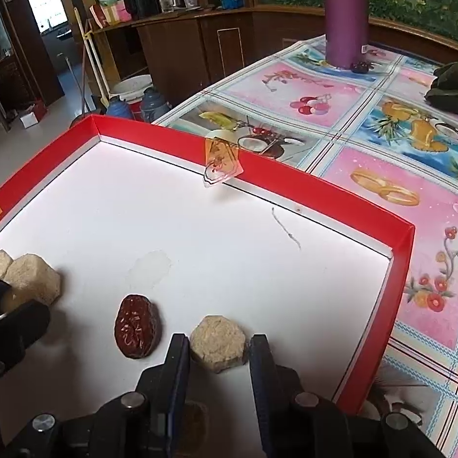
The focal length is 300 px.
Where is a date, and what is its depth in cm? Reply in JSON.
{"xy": [134, 333], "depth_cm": 12.0}
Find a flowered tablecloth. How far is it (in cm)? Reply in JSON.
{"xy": [442, 228], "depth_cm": 15.2}
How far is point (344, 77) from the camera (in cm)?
29.6
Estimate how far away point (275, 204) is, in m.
0.17
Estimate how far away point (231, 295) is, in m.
0.14
